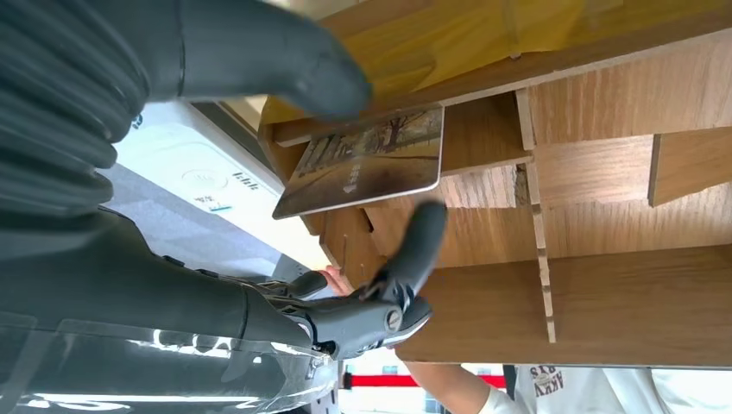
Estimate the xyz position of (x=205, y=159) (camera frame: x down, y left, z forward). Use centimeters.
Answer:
(-3.3, 10.1, 23.6)

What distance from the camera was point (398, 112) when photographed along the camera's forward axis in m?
0.13

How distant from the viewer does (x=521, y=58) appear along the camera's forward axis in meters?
0.12

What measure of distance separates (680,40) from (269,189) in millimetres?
229

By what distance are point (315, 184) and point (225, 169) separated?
14.7 centimetres

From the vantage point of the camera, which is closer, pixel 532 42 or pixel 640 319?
pixel 532 42

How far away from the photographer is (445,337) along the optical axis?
22.9cm

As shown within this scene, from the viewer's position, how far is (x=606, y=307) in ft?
0.66

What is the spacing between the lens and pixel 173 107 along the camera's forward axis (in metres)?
0.20

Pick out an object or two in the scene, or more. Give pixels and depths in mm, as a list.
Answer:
- room key (366,160): 118 mm

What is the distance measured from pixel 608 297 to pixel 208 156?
0.25 metres

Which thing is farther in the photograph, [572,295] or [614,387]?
[614,387]

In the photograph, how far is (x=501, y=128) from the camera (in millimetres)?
139

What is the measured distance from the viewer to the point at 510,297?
22.3cm

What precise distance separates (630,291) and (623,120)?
4.30 inches

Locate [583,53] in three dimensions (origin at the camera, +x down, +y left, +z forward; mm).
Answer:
(-45, -63, 105)

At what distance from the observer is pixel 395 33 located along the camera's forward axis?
5.47 inches

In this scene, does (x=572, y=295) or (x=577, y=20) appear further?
(x=572, y=295)
